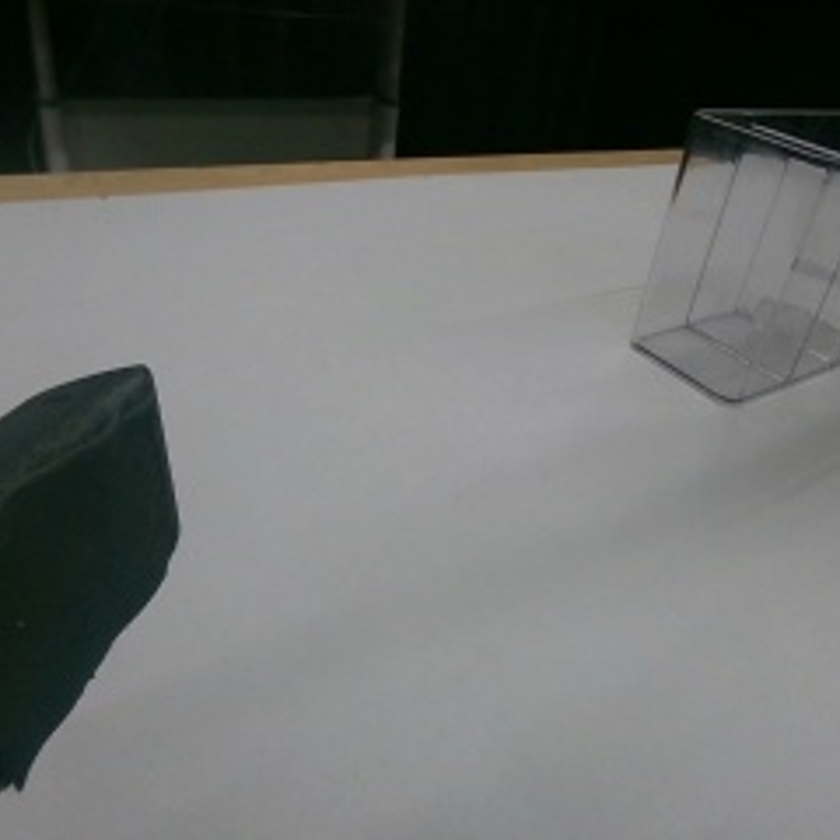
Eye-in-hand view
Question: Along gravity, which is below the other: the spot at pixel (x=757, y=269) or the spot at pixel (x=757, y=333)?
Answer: The spot at pixel (x=757, y=333)

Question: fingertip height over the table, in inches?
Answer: ~3.8 inches

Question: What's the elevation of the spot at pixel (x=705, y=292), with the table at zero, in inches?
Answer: ~1.4 inches

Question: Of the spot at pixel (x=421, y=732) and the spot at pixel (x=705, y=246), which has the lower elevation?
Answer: The spot at pixel (x=421, y=732)

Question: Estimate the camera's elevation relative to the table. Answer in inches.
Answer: ~5.9 inches

